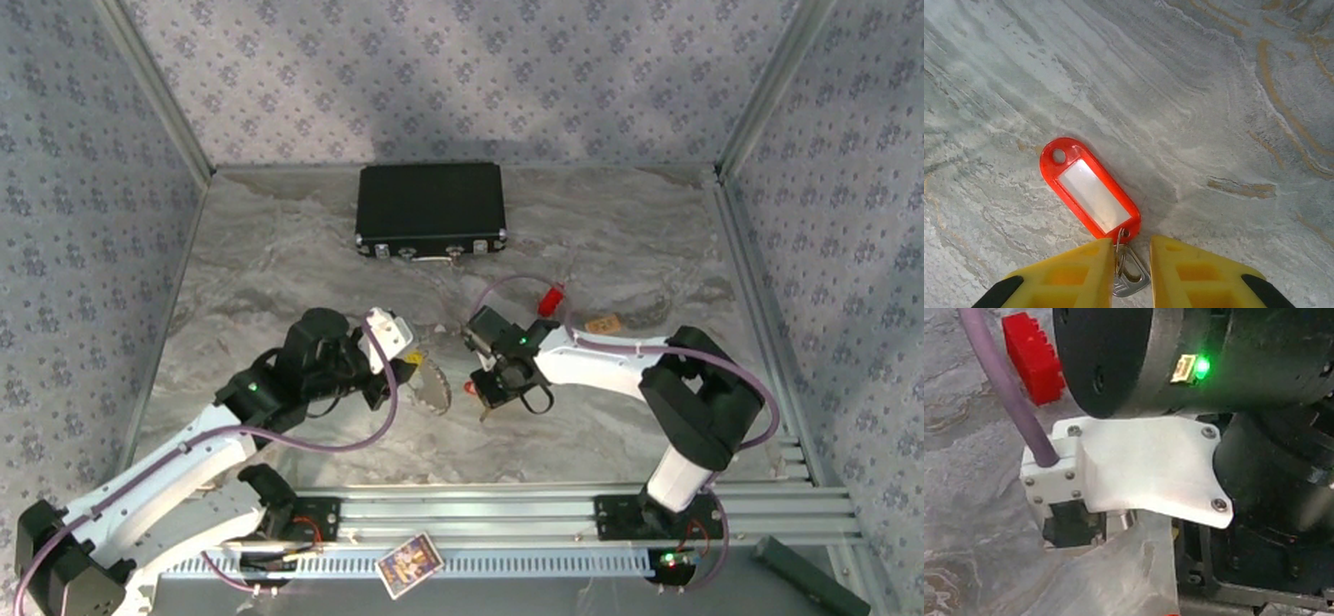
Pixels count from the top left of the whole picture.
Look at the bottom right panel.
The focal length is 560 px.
Q1. Estimate the distance between the camera and the point at (x=1224, y=527). Round it.
A1. roughly 20 cm

Q2. How far would I have to move to get from the point at (x=1285, y=379) to the point at (x=930, y=498) in a straight line? Round it.
A2. roughly 27 cm

Q3. Give me the direct distance from the point at (x=1029, y=519) to the point at (x=1064, y=445). Round it.
A3. roughly 13 cm

Q4. When you look at this picture and think about how far things are from the camera, which would you say is nearer, the point at (x=1049, y=427) or the point at (x=1285, y=379)?
A4. the point at (x=1285, y=379)

Q5. what depth is the point at (x=1029, y=519) at
Round it.
A5. roughly 34 cm

Q6. How far into the scene is the point at (x=1064, y=445), counting from the camera? Round it.
A6. roughly 21 cm

